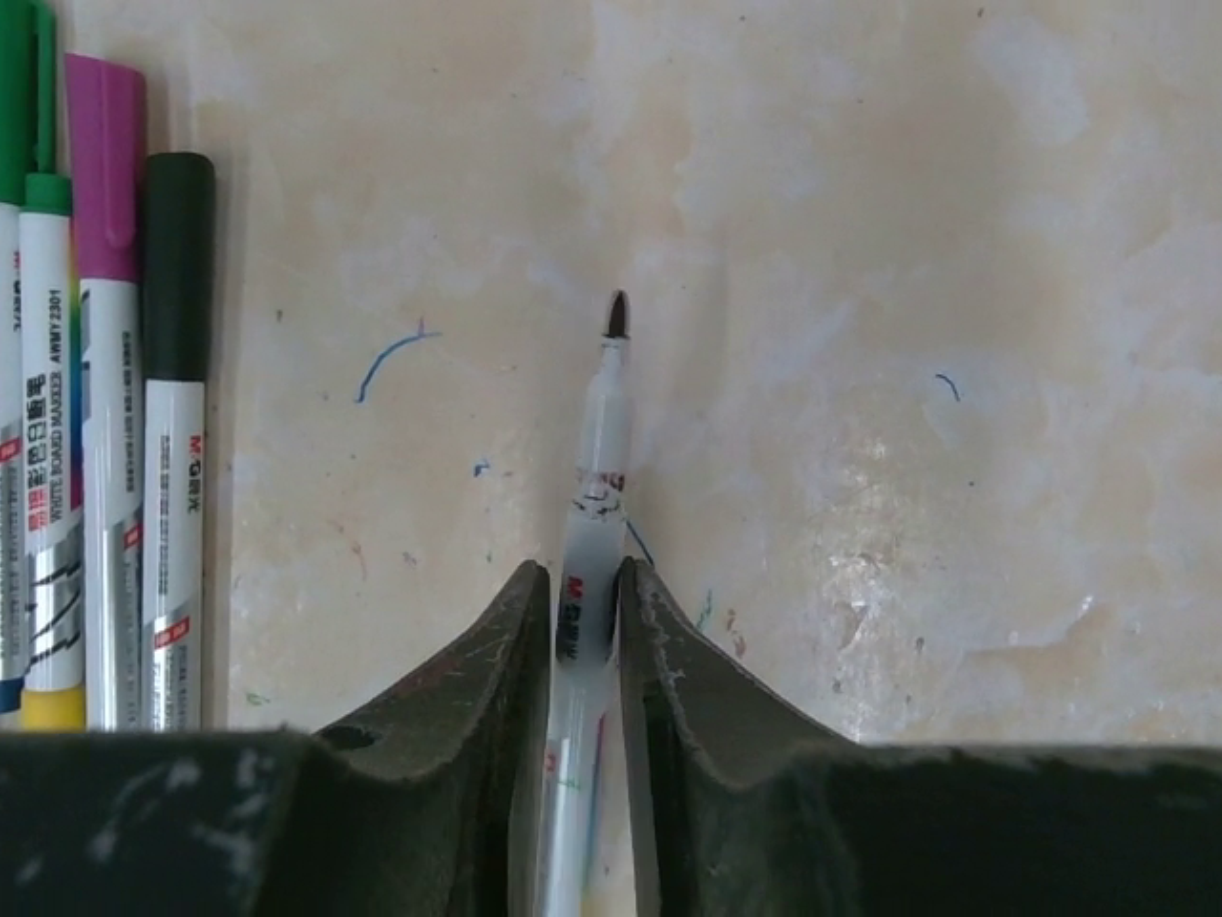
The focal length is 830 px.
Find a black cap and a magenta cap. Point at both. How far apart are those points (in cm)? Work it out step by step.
Black cap: at (178, 172), depth ≈ 15.2 cm
Magenta cap: at (100, 85), depth ≈ 15.1 cm
Offset across the image ≈ 2.1 cm
Depth offset = 15.2 - 15.1 = 0.1 cm
Straight-line distance = sqrt(offset across the image^2 + depth offset^2) = sqrt(2.1^2 + 0.1^2) = 2.1 cm
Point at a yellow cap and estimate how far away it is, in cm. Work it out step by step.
Position in the image: (54, 707)
Edges: (21, 708), (84, 708)
Size in pixels = 84 - 21 = 63 px
Real size ≈ 1.2 cm
Distance from the camera = focal length * real size / size in pixels = 830 * 1.2 / 63 = 15.8 cm
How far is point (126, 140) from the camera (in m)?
0.153
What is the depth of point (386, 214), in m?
0.159
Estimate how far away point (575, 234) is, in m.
0.158
